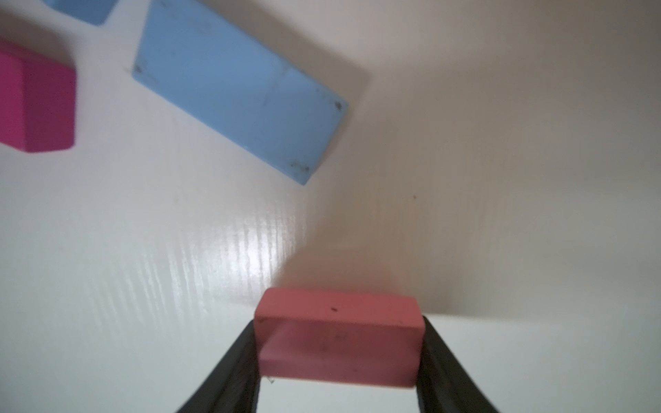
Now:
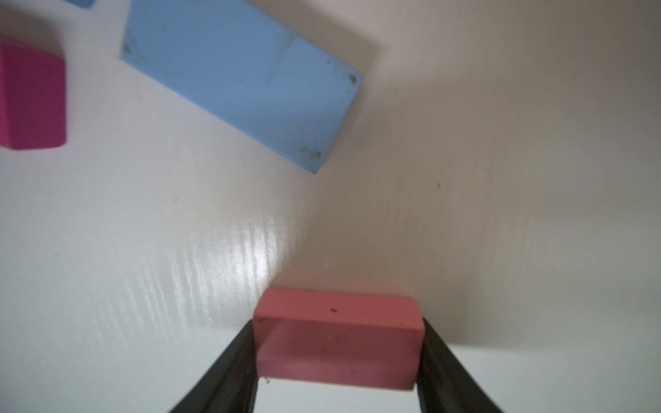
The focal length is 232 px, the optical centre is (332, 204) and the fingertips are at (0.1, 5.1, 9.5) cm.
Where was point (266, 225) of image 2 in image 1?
[259, 227]
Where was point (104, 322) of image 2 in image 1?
[104, 311]
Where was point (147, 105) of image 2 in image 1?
[152, 115]
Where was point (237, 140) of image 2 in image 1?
[235, 151]
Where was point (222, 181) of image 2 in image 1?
[220, 187]
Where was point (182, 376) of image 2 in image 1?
[177, 363]
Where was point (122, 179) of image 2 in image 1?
[126, 181]
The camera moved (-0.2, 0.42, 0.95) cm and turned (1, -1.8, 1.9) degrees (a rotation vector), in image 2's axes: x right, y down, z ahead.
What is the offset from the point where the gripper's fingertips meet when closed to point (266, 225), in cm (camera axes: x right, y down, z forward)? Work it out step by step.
Same point in image 1: (259, 227)
Lens distortion: small
Without the rotation = (259, 227) rotated by (-1, 1.8, -1.9) degrees = (268, 233)
Parallax in y = 233 - 225 = 8 px, too small to triangulate
Estimated depth ~ 8.8 cm
Right of the camera = (x - centre x) * depth / focal length = (266 - 332) * 8.8 / 232 = -2.5 cm
Down from the camera = (y - centre y) * depth / focal length = (225 - 204) * 8.8 / 232 = 0.8 cm
From the fingertips = (right, down, depth) - fingertips = (-2.5, 0.8, 8.8) - (0.1, 5.1, 9.5) = (-2.6, -4.3, -0.7) cm
Between the fingers? no
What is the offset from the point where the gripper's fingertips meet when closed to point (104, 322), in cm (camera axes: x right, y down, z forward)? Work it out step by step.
Same point in image 1: (104, 311)
Lens distortion: small
Without the rotation = (104, 311) rotated by (-1, 1.8, -1.9) degrees = (120, 320)
Parallax in x = 120 - 104 = 16 px
Pixels from centre = 120 - 332 = -212 px
Depth = (focal length * move right - pixels from centre * move ahead) / parallax = (232 * (-0.2) - (-212) * 0.95) / 16 = (-46.4 - (-201.4)) / 16 = 155 / 16 = 9.7 cm
Right of the camera ~ -9.6 cm
Down from the camera ~ 4.6 cm
From the fingertips = (right, down, depth) - fingertips = (-9.6, 4.6, 9.7) - (0.1, 5.1, 9.5) = (-9.7, -0.5, 0.2) cm
Between the fingers? no
